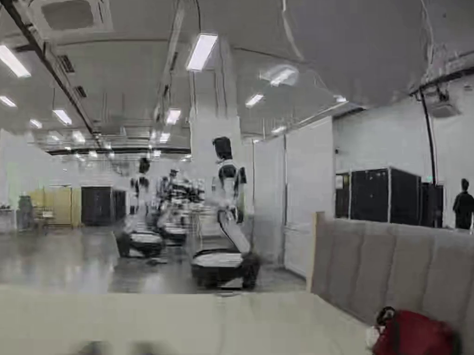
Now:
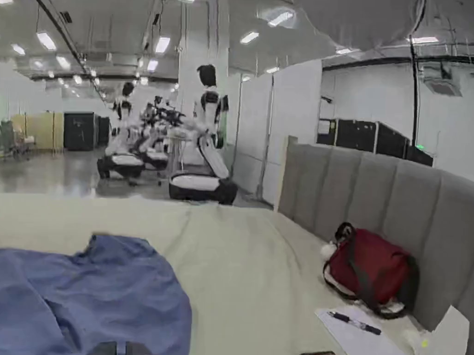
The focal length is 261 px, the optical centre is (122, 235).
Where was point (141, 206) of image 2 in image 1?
[172, 307]
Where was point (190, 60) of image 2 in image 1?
[201, 130]
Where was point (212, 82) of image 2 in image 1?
[228, 155]
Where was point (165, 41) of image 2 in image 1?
[176, 112]
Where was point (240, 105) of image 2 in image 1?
[254, 172]
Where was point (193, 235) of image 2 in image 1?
[234, 340]
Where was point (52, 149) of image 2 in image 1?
[70, 224]
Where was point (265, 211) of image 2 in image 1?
[297, 293]
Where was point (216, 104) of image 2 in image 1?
[234, 178]
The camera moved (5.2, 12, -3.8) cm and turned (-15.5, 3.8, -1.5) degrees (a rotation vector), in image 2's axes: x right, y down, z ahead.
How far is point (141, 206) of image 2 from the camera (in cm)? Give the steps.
Match in image 1: (172, 307)
Lens distortion: small
Without the rotation = (172, 307) rotated by (15.5, -3.8, 1.5) degrees = (152, 235)
Parallax in y = 235 - 206 = 29 px
Pixels from centre = 235 - 235 = 0 px
Depth = (focal length × move down - pixels from centre × move ahead) / parallax = (261 × 12 - 0 × (-3.8)) / 29 = (3132 - 0) / 29 = 3132 / 29 = 108.0 cm
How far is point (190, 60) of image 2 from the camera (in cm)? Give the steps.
Match in image 1: (201, 130)
Lens distortion: too large to triangulate
Depth by eye ≈ 493.6 cm
